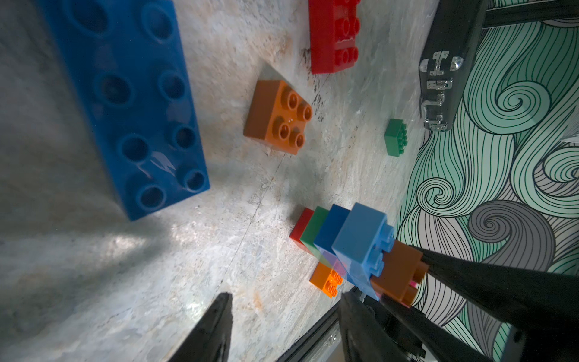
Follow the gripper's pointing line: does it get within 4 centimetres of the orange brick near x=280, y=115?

No

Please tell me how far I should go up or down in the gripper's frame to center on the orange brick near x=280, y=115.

Up: 6.9 centimetres

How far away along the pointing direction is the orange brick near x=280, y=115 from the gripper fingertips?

About 5.8 centimetres

